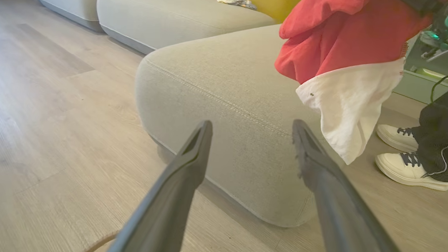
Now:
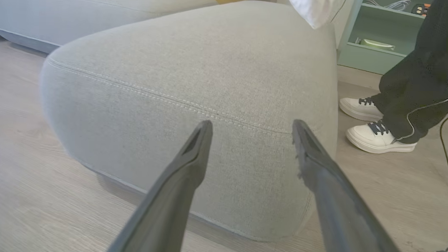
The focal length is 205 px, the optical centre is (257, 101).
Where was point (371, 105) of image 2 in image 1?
[410, 136]
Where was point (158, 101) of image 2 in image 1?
[211, 99]
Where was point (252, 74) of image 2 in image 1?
[280, 89]
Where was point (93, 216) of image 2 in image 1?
[150, 176]
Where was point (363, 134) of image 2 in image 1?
[392, 163]
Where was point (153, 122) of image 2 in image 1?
[206, 113]
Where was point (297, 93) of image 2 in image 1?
[312, 109]
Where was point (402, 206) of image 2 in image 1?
[416, 240]
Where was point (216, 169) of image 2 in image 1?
[242, 154]
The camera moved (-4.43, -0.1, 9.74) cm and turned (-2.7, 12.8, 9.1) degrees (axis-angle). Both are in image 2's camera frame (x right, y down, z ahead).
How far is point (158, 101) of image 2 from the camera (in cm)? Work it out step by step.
Match in image 1: (211, 99)
Lens distortion: small
Corrected for the turn = (211, 99) rotated by (2.7, -12.8, -9.1) degrees = (159, 101)
Parallax in x = 159 - 158 = 1 px, too small to triangulate
Depth by eye ≈ 28.6 cm
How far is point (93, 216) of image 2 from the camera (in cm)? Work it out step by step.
Match in image 1: (150, 176)
Lens distortion: too large to triangulate
Depth by eye ≈ 44.3 cm
